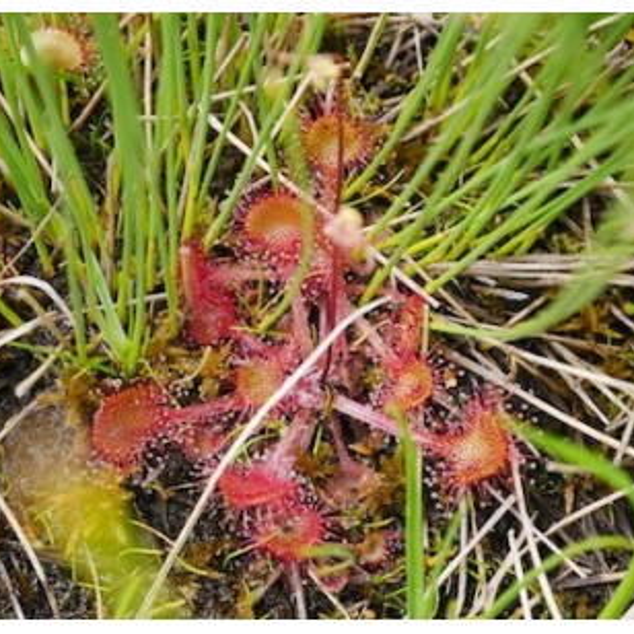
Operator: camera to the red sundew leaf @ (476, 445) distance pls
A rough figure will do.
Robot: The camera is 20 centimetres from the red sundew leaf @ (476, 445).
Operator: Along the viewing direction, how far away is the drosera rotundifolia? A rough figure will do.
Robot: I'd estimate 20 centimetres.
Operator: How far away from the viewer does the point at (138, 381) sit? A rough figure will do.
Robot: Roughly 20 centimetres.
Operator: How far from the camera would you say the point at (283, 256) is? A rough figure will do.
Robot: That's 21 centimetres.
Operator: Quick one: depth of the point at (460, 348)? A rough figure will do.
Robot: Around 21 centimetres.
